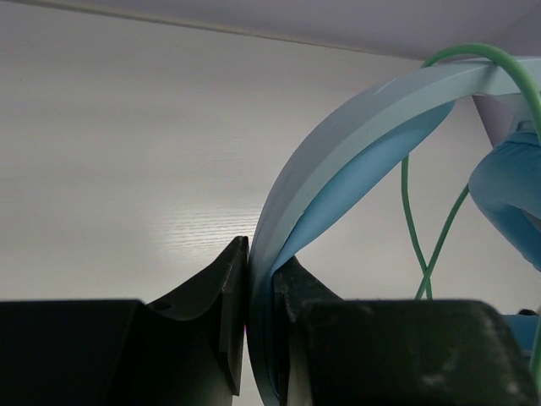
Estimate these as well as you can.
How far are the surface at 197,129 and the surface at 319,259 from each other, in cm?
26cm

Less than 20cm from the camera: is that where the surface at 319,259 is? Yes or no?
No

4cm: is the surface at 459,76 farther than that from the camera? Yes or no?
Yes

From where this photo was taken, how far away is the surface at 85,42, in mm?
460mm

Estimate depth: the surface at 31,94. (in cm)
41cm

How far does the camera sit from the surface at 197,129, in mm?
480mm

